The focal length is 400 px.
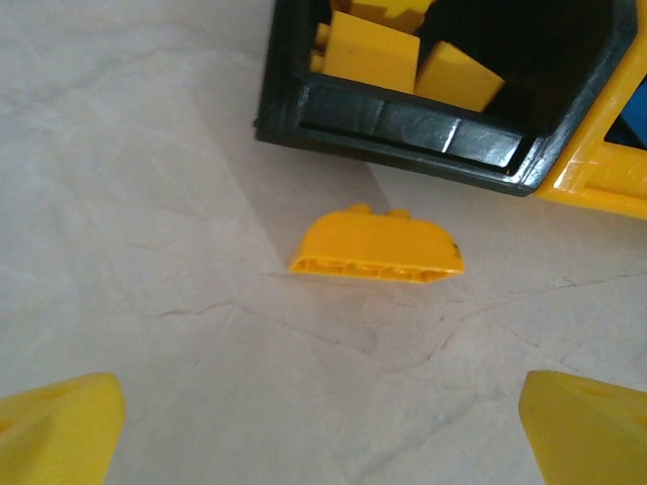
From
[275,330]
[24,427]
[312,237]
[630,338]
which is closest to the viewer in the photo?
[24,427]

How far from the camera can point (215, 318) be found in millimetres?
156

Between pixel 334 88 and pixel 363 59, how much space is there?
3.0 cm

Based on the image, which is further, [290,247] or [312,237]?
[290,247]

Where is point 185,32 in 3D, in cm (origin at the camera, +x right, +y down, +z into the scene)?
(-6.1, -9.8, 18.2)

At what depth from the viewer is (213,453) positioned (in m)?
0.14

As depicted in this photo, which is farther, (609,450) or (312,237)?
(312,237)

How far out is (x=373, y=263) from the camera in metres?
0.14

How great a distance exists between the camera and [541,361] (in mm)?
183

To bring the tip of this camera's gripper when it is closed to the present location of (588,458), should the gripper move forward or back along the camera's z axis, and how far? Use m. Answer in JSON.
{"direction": "back", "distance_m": 0.021}

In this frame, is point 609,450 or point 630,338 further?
point 630,338

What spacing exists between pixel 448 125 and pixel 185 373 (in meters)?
0.14

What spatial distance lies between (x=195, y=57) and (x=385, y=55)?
0.09m

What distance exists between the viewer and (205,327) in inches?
6.10

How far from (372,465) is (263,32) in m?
0.20

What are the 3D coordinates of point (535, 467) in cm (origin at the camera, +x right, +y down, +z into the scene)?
(9.5, 9.7, 17.1)

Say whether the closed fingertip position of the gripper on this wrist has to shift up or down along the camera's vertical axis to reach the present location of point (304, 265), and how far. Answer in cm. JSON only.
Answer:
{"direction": "up", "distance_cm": 2.7}

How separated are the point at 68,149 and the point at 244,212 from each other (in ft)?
0.24

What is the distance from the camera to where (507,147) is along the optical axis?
0.506 ft

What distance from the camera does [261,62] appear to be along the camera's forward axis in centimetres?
18.7

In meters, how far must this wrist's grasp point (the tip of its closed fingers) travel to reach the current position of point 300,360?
0.07

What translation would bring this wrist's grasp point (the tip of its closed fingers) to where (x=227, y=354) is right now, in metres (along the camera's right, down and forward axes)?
(-0.036, 0.008, 0.062)

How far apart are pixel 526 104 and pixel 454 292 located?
0.277 feet

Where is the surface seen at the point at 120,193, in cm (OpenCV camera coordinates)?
(-8.0, -2.0, 16.0)

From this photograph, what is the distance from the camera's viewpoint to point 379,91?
0.14 metres

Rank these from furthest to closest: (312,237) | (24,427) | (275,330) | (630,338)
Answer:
(630,338), (275,330), (312,237), (24,427)

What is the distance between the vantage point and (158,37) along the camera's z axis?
17.9 centimetres
